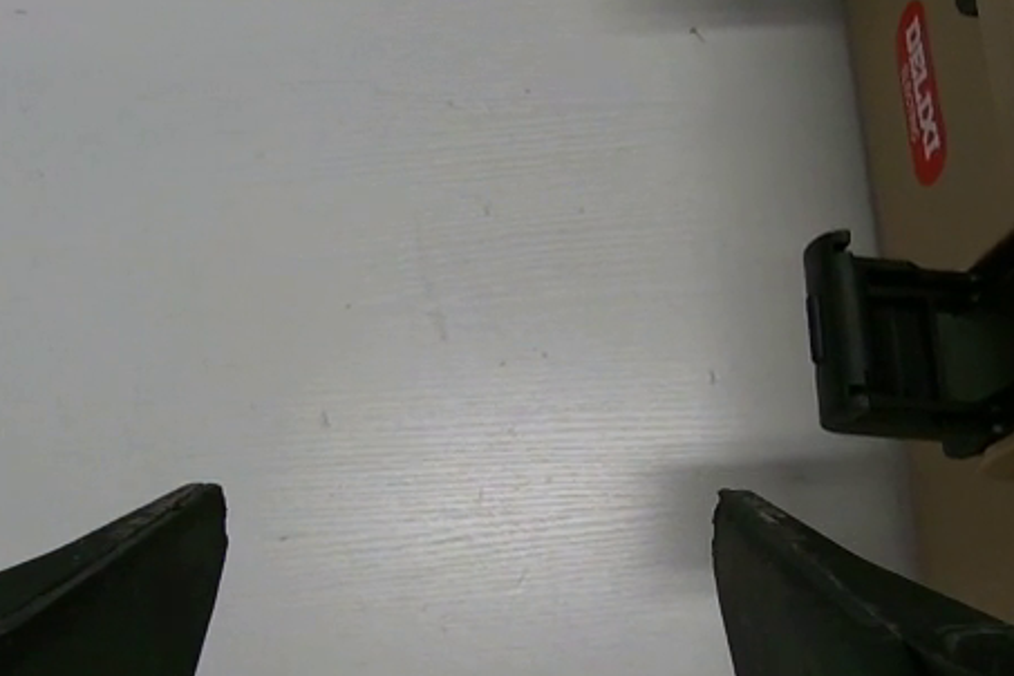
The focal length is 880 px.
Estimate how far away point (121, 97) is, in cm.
42.5
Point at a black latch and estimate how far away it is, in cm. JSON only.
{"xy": [947, 357], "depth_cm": 23.6}
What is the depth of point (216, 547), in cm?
14.7
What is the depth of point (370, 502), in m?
0.36
